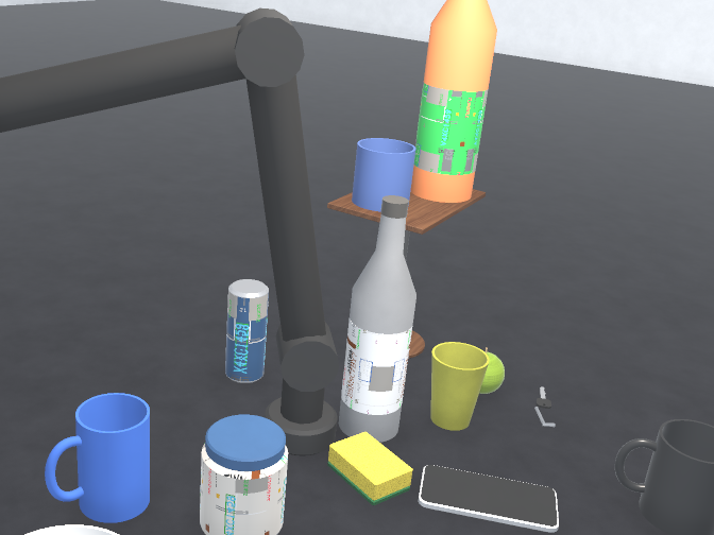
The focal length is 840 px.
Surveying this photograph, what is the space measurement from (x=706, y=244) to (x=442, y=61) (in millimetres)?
987

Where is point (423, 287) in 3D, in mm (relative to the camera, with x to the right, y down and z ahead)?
(116, 35, 1484)

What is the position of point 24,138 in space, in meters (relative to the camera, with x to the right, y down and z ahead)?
(-0.846, -0.329, 2.108)

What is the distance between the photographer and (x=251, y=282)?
1.108 metres

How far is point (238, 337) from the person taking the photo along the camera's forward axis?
1.098 meters

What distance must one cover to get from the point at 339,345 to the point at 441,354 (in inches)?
8.41

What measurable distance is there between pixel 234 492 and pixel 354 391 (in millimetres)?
248

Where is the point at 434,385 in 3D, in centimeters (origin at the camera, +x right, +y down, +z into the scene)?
(9.7, 14.9, 106.7)

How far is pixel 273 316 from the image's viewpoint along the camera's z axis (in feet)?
4.332

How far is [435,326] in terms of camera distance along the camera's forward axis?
1346 mm

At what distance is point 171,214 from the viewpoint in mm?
1697

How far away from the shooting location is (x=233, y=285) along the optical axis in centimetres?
109.6

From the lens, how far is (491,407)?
113.8 centimetres

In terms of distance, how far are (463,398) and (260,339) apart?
274 millimetres

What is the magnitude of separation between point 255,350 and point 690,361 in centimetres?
68.0

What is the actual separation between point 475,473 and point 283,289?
312 millimetres

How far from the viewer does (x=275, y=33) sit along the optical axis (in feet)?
2.620

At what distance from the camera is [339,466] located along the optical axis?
0.960m
